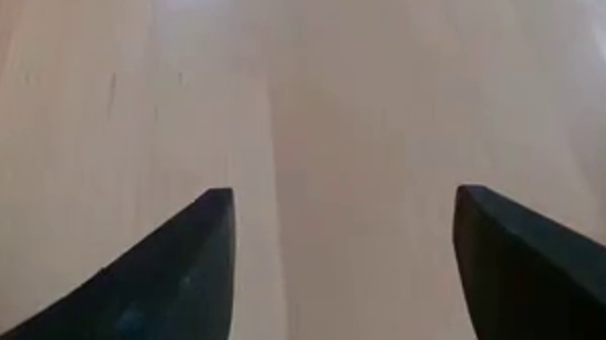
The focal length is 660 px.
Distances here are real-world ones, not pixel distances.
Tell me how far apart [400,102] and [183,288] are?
21.1 cm

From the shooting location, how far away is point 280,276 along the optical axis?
209 mm

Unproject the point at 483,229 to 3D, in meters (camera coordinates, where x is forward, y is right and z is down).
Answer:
(0.095, 0.025, 0.008)

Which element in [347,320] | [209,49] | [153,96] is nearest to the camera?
[347,320]

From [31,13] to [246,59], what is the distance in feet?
0.267

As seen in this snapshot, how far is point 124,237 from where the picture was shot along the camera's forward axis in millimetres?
197

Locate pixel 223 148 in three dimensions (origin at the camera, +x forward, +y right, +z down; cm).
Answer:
(22.8, -2.8, -0.8)

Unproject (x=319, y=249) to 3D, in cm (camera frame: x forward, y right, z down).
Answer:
(22.0, 0.5, 2.6)

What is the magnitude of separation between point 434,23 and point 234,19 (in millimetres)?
103

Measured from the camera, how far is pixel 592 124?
31.3cm

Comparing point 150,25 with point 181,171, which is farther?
point 150,25

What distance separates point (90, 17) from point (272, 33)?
0.241 feet

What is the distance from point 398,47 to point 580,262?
0.224 m

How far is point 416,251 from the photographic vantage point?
0.233 meters

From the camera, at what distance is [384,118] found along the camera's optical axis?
26.4 cm

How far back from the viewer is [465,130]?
0.278 metres

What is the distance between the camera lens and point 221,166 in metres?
0.224

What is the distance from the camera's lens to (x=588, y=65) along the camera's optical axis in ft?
1.115

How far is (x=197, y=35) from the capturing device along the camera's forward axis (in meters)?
0.254

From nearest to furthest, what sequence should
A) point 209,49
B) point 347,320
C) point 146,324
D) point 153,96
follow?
point 146,324 < point 347,320 < point 153,96 < point 209,49

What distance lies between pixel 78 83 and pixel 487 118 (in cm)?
17.0

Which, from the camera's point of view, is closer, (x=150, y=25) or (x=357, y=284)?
(x=357, y=284)

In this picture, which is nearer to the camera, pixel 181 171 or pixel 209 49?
pixel 181 171
